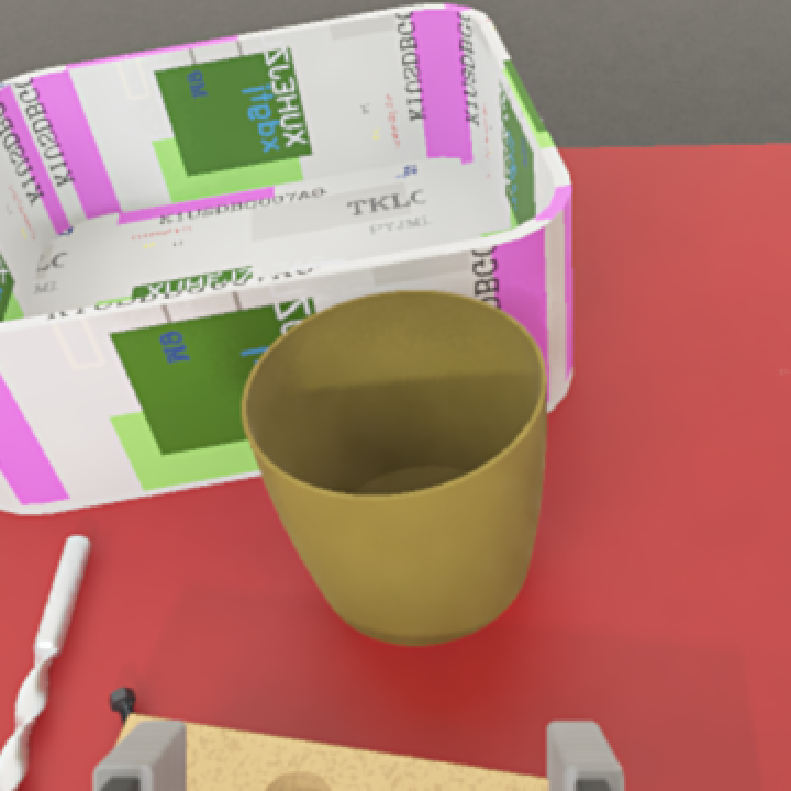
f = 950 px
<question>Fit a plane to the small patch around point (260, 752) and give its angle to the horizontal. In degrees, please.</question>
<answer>0°</answer>
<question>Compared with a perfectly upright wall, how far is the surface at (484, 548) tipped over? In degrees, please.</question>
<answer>5°</answer>
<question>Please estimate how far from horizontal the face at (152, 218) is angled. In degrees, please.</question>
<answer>1°</answer>
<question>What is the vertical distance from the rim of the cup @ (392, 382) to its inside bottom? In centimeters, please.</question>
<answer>6.7 centimeters</answer>
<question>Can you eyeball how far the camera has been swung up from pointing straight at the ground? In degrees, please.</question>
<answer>48°</answer>
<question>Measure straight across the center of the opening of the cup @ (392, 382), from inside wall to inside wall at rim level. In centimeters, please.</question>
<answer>7.6 centimeters</answer>
